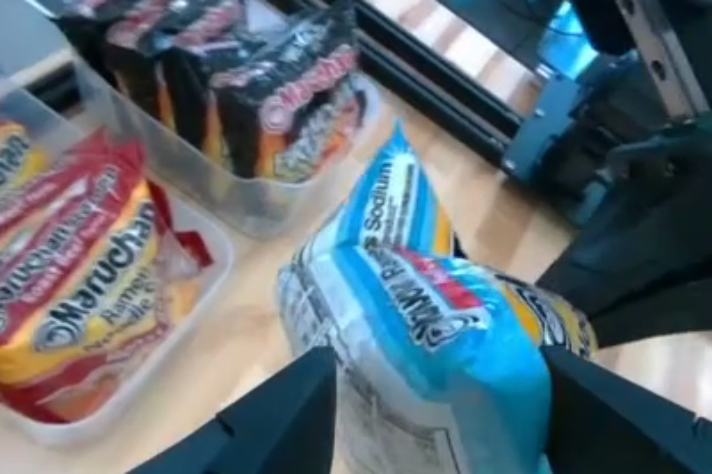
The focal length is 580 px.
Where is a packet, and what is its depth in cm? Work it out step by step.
Location: (89, 294)
Endpoints: (31, 241), (144, 357)
Apparent size = sqrt((144 - 31)^2 + (357 - 241)^2) = 162 px
Actual size: about 7.9 cm
Depth = focal length * actual size / apparent size = 580 * 7.9 / 162 = 28.3 cm
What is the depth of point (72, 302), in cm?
26.8
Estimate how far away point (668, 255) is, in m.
0.164
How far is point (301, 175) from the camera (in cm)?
41.3
